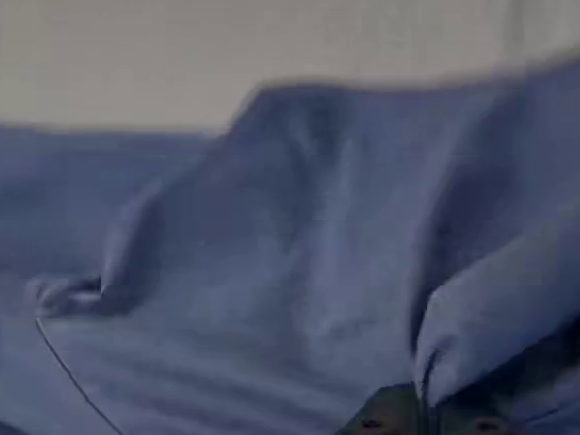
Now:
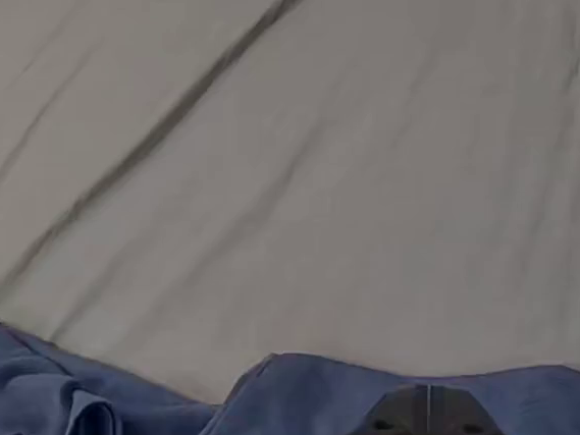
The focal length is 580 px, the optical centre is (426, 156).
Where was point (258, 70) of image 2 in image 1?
out of view
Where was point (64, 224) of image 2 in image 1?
out of view
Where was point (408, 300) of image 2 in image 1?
[213, 65]
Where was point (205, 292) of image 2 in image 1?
[37, 71]
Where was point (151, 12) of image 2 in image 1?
out of view
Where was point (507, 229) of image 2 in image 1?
[313, 6]
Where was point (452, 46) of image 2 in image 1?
out of view
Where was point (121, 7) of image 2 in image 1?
out of view
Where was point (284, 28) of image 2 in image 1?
out of view
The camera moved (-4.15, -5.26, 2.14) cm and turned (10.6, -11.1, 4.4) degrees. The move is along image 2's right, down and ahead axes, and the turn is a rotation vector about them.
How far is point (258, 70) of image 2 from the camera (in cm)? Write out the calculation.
Same point in image 1: out of view, so can't triangulate
Estimated depth ≈ 40.3 cm
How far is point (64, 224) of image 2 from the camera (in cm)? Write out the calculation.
Same point in image 1: out of view, so can't triangulate
Estimated depth ≈ 37.3 cm
